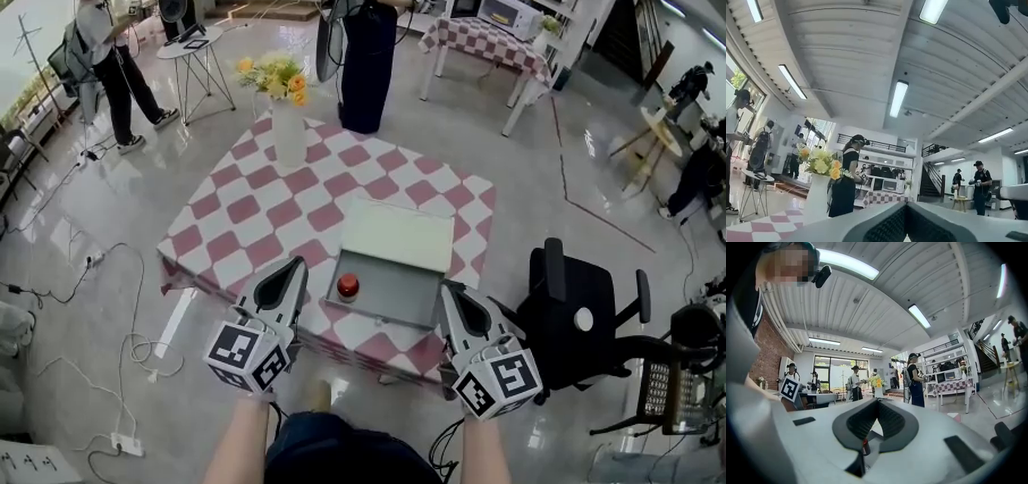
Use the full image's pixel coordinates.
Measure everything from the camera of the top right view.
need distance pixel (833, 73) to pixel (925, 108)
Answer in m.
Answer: 2.42
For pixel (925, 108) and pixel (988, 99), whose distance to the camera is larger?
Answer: pixel (925, 108)
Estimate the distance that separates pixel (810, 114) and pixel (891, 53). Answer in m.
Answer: 3.92
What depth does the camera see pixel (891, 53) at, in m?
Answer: 1.64
